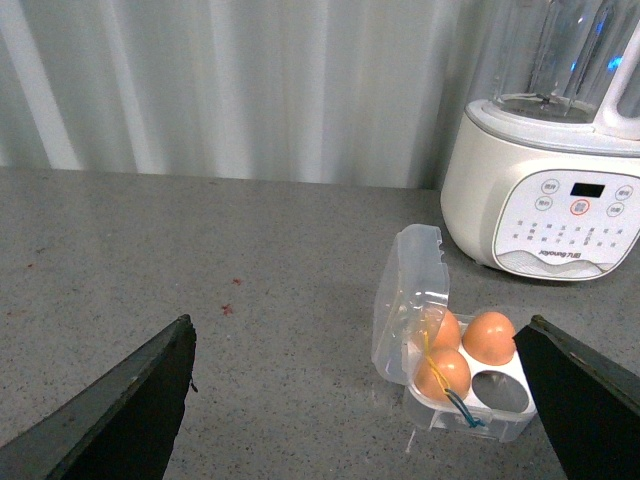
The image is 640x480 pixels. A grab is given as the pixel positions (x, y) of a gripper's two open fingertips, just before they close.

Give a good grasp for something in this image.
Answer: [[374, 259], [451, 282]]

